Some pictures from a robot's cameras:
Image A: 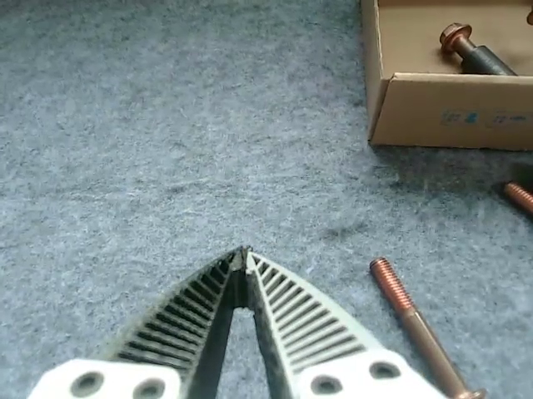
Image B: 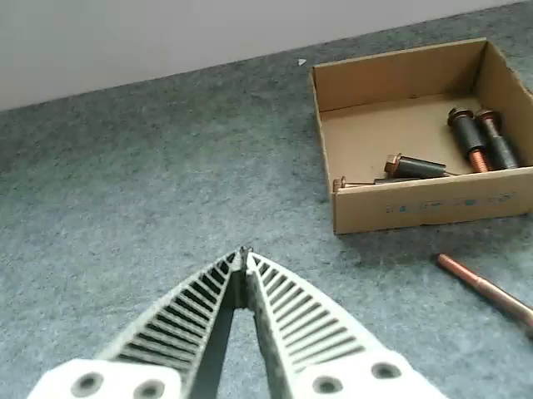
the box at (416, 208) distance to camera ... 258 mm
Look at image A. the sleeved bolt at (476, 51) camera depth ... 231 mm
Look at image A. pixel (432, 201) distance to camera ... 202 mm
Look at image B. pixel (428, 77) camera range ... 345 mm
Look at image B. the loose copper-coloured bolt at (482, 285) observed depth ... 238 mm
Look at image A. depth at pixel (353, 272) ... 186 mm
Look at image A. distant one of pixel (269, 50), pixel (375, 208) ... pixel (269, 50)
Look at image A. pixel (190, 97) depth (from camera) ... 254 mm
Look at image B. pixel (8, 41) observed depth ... 409 mm
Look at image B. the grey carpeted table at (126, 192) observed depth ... 351 mm
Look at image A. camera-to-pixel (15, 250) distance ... 207 mm
